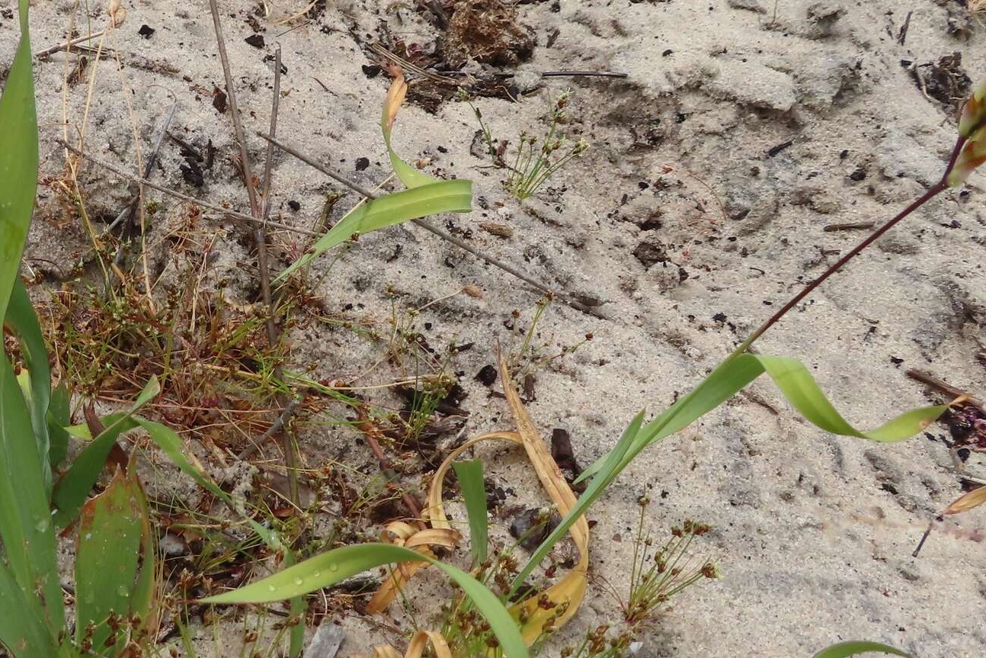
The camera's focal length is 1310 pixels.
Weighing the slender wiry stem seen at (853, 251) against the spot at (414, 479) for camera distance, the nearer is the slender wiry stem seen at (853, 251).
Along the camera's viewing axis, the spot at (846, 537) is 500 millimetres out.
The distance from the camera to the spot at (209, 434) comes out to 500 millimetres.
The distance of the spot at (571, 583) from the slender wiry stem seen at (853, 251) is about 181 millimetres.
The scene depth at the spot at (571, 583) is 456 millimetres.
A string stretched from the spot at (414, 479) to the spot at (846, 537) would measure 166 millimetres.
